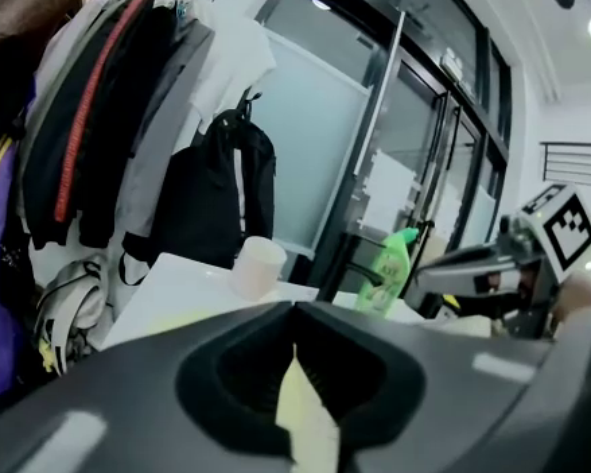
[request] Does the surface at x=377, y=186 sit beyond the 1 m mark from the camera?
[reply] yes
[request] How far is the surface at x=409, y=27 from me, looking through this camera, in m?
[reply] roughly 1.024 m
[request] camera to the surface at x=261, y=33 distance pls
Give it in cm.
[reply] roughly 50.5 cm
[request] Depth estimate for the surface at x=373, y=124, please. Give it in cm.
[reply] roughly 115.3 cm
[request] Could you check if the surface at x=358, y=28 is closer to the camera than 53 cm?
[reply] no
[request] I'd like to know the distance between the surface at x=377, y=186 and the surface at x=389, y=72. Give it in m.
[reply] roughly 0.858 m
